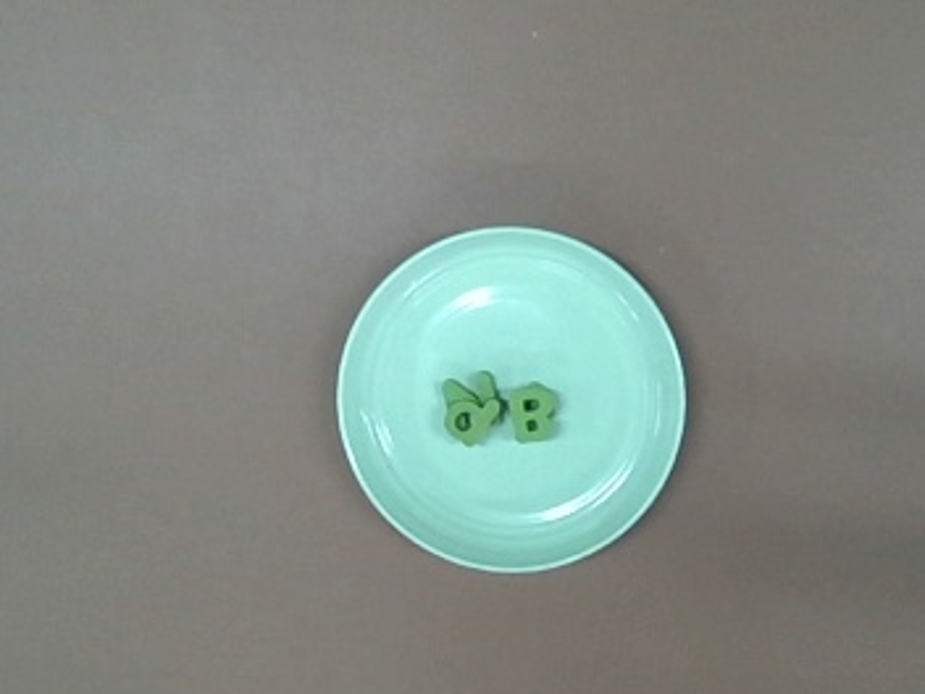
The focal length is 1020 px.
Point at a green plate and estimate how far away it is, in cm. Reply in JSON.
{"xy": [524, 306], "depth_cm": 59.8}
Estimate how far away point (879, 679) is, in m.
0.623
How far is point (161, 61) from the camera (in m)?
0.592
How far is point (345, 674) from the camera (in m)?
0.639
